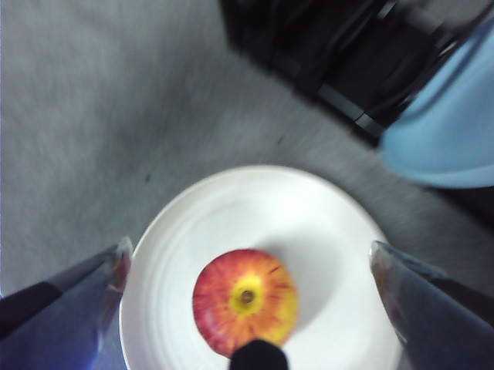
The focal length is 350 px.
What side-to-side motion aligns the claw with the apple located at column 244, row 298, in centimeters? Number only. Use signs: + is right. -0.5
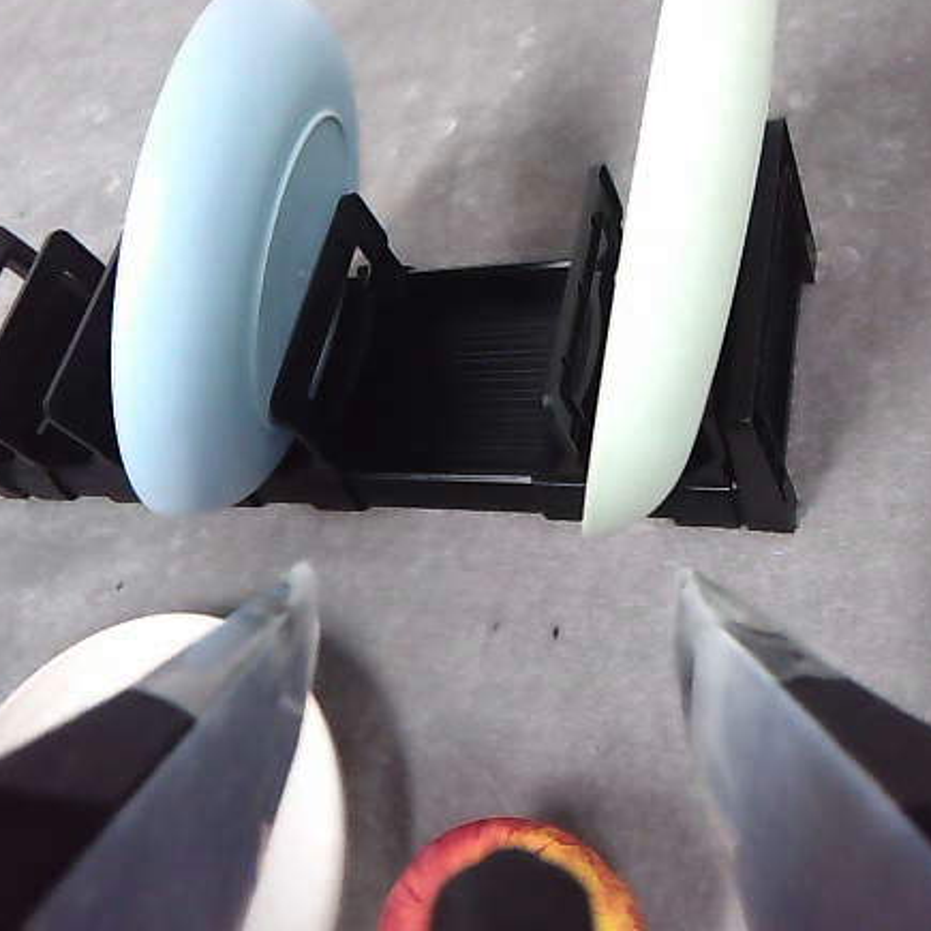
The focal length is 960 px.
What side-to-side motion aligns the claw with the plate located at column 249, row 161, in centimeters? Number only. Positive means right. -7.2
